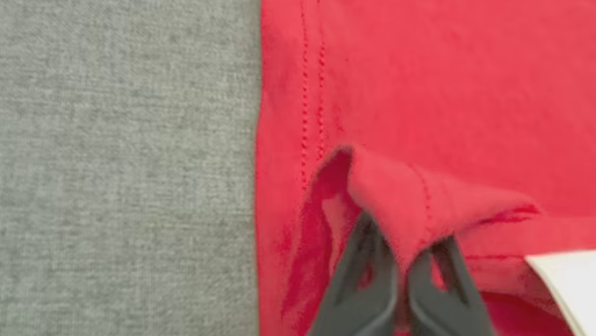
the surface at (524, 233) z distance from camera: 11.0 cm
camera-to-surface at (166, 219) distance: 13.7 cm
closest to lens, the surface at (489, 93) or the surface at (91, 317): the surface at (91, 317)
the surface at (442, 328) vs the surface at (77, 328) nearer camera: the surface at (442, 328)
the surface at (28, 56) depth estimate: 14.7 cm
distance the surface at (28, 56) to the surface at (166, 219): 5.2 cm
